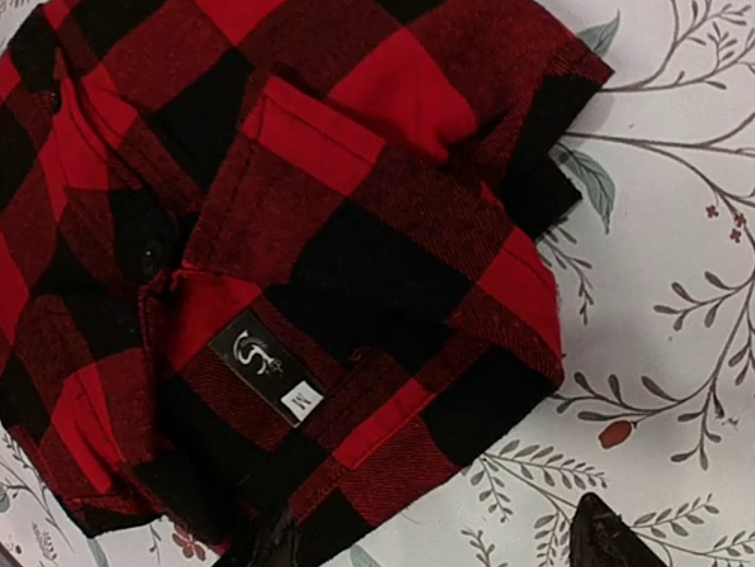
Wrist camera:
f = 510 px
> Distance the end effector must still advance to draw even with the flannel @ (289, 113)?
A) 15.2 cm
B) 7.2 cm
B)
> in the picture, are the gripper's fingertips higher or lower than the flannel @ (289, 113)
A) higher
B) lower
B)
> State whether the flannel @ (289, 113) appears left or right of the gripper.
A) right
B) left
B)
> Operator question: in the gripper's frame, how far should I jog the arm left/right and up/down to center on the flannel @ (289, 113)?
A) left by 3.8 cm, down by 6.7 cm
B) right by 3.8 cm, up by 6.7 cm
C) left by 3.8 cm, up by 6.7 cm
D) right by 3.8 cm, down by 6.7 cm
C)
